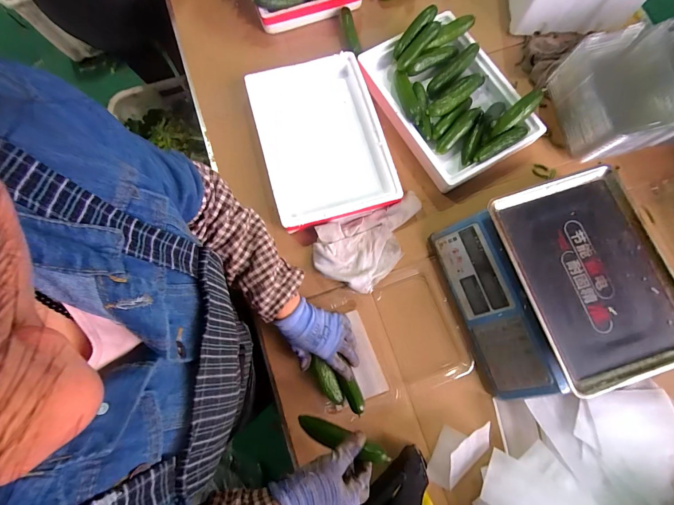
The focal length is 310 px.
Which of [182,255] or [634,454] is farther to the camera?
[634,454]

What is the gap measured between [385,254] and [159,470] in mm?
484

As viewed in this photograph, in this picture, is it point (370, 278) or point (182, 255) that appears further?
point (370, 278)

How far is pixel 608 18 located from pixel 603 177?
0.465 meters

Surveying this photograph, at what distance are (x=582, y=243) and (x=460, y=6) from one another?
694mm

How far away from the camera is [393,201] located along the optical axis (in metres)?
0.627

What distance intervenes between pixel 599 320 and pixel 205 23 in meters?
1.177

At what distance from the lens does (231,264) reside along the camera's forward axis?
0.459 m

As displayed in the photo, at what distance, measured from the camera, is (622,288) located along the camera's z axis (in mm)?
522

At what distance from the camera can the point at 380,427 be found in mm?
552

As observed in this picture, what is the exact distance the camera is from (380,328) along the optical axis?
0.602 meters

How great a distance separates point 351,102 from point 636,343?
26.96 inches

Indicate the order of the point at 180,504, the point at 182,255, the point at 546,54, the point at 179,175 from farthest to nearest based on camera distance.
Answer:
the point at 546,54, the point at 179,175, the point at 182,255, the point at 180,504

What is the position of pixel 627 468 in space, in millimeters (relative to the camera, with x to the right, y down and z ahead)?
(471, 351, 508)

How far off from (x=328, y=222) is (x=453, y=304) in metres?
0.288

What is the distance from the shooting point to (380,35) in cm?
81.5

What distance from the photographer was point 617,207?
1.816ft

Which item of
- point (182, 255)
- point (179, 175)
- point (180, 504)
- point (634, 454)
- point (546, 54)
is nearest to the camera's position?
point (180, 504)

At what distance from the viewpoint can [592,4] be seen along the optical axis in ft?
2.275

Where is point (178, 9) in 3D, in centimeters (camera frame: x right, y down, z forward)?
(-46.0, -70.6, 91.0)

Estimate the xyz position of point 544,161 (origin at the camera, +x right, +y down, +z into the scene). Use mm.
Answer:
(453, -199, 684)

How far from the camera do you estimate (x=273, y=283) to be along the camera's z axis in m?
0.466

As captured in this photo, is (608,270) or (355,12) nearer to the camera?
(608,270)
